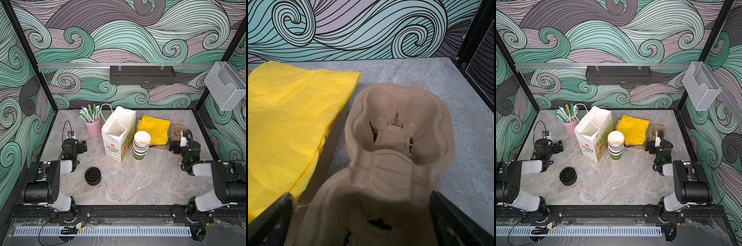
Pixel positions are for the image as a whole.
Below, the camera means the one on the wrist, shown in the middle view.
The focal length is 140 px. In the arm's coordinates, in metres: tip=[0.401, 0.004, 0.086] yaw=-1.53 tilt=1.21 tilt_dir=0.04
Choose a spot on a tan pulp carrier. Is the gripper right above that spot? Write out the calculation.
Tan pulp carrier: at (398, 131)
Going straight down, the gripper lands at: (359, 223)
Gap right in the picture ≈ 0.051 m
Gap up in the picture ≈ 0.086 m
Picture right, in the arm's axes = (cos(yaw), sin(yaw)) = (cos(-1.53), sin(-1.53)) = (0.041, -0.999)
Picture up, in the arm's axes = (-sin(yaw), cos(yaw)) = (0.999, 0.041)
Move = gap right × picture right + gap up × picture up = 0.051 × (0.041, -0.999) + 0.086 × (0.999, 0.041) = (0.088, -0.047) m
New position = tip + move = (0.401, 0.004) + (0.088, -0.047) = (0.489, -0.043) m
Distance to move = √(0.088² + (-0.047)²) = 0.100 m
Lined up (within 0.02 m)? 0.100 ≥ 0.02, so no
